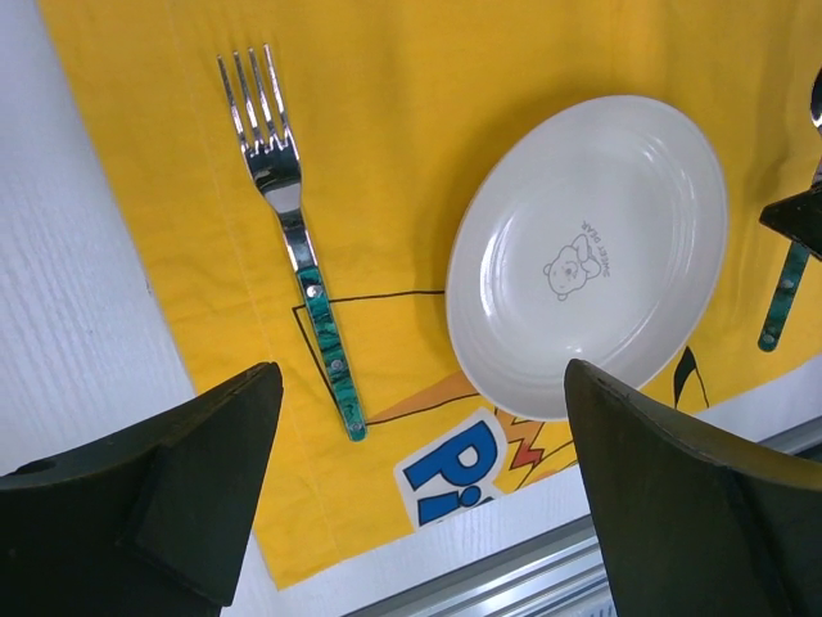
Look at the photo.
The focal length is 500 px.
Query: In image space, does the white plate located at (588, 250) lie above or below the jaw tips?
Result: above
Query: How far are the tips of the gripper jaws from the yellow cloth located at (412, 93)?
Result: 0.158 m
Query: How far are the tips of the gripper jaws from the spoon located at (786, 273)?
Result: 0.351 m
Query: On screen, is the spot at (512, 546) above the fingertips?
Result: no
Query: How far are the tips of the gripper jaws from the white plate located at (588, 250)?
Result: 0.205 m
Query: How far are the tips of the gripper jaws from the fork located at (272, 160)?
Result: 0.140 m
